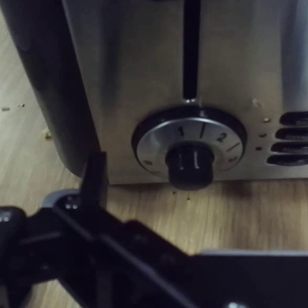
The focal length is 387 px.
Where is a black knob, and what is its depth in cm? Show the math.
Position in the image: (191, 166)
Opposite edges: (189, 142), (189, 190)
Size in the image = 190 - 142 = 48 px
Actual size ~ 2.1 cm
Depth = focal length * actual size / size in the image = 387 * 2.1 / 48 = 16.9 cm
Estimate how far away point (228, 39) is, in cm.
12.8
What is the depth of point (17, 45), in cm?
14.5
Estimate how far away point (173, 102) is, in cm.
15.2
